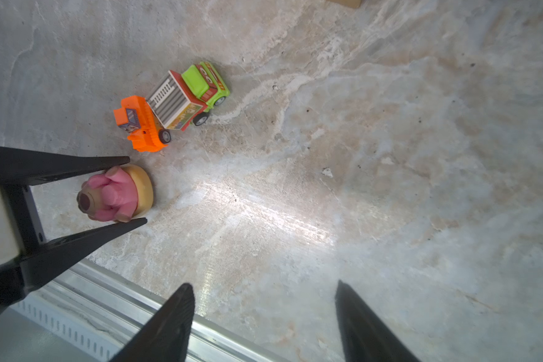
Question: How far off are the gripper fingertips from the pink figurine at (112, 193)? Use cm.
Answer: 15.2 cm.

